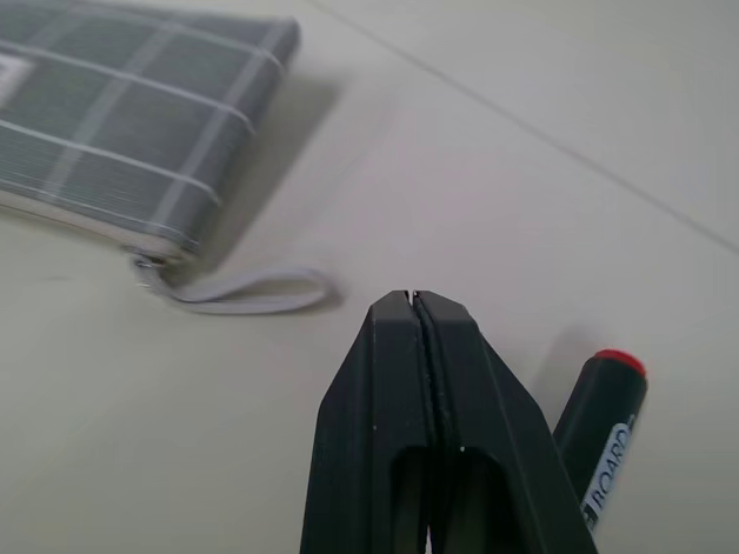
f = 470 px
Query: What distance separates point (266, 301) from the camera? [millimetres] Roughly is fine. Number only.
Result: 158
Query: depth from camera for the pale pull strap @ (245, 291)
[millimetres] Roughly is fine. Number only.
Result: 160
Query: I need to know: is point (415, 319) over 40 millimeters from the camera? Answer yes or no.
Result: yes
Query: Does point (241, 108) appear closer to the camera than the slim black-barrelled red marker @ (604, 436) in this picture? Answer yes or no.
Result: no
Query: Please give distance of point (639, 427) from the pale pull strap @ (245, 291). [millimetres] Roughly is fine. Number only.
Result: 136
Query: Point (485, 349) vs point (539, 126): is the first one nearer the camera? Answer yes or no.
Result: yes
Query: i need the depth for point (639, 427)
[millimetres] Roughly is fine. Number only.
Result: 147
